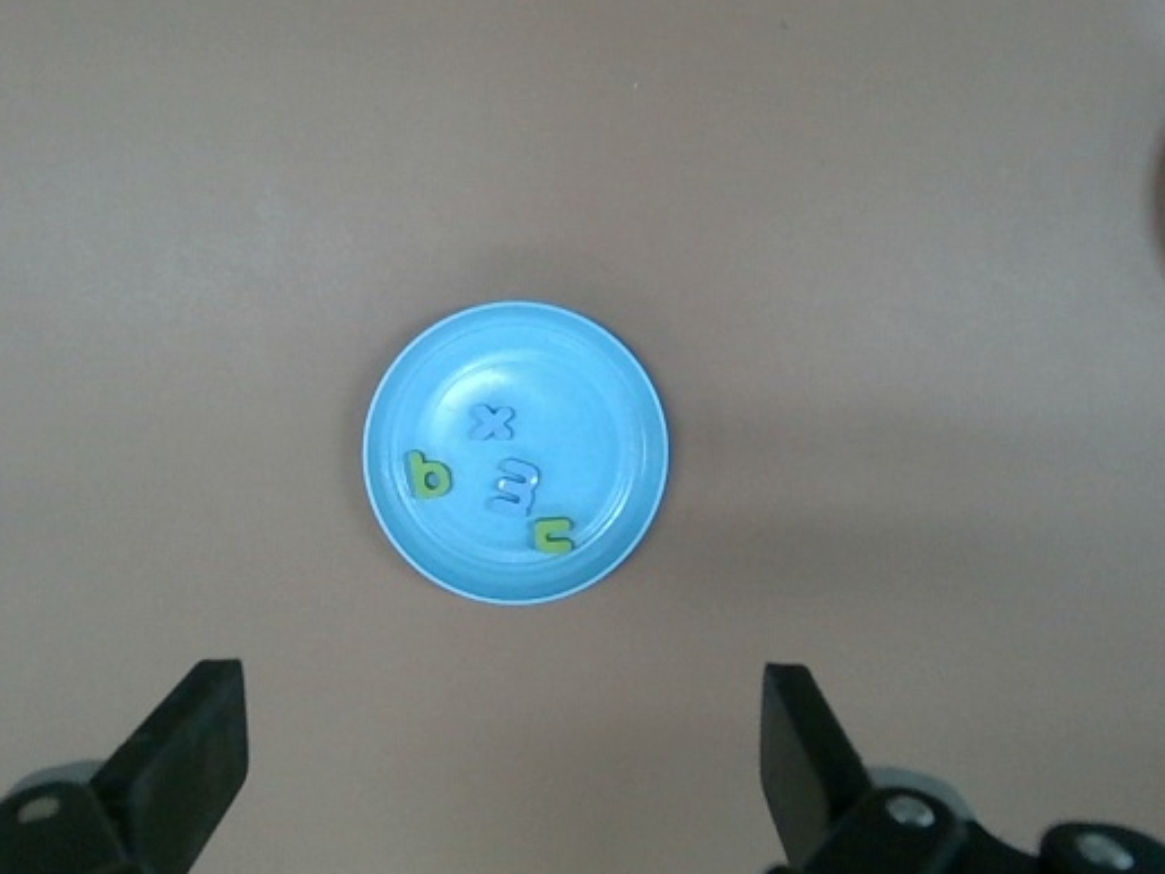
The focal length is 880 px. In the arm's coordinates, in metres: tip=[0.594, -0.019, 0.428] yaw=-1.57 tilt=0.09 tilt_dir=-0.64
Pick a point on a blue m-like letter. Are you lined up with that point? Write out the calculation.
Blue m-like letter: pixel (518, 491)
Spot straight below the gripper: (510, 464)
Gap right in the picture ~ 0.004 m
Gap up in the picture ~ -0.018 m
Picture right, in the arm's axes = (cos(yaw), sin(yaw)) = (cos(-1.57), sin(-1.57)) = (0.001, -1.000)
Picture up, in the arm's axes = (-sin(yaw), cos(yaw)) = (1.000, 0.001)
Move = gap right * picture right + gap up * picture up = 0.004 * (0.001, -1.000) + (-0.018) * (1.000, 0.001) = (-0.018, -0.004) m
Goal = tip + move = (0.594, -0.019) + (-0.018, -0.004) = (0.576, -0.023) m
Length of the move = sqrt((-0.018)**2 + (-0.004)**2) = 0.018 m
Lined up (within 0.02 m)? 0.018 < 0.02, so yes
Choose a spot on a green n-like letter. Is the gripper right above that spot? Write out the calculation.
Green n-like letter: pixel (552, 534)
Spot straight below the gripper: (510, 464)
Gap right in the picture ~ 0.026 m
Gap up in the picture ~ -0.047 m
Picture right, in the arm's axes = (cos(yaw), sin(yaw)) = (cos(-1.57), sin(-1.57)) = (0.001, -1.000)
Picture up, in the arm's axes = (-sin(yaw), cos(yaw)) = (1.000, 0.001)
Move = gap right * picture right + gap up * picture up = 0.026 * (0.001, -1.000) + (-0.047) * (1.000, 0.001) = (-0.047, -0.026) m
Goal = tip + move = (0.594, -0.019) + (-0.047, -0.026) = (0.547, -0.045) m
Length of the move = sqrt((-0.047)**2 + (-0.026)**2) = 0.054 m
Lined up (within 0.02 m)? 0.054 >= 0.02, so no
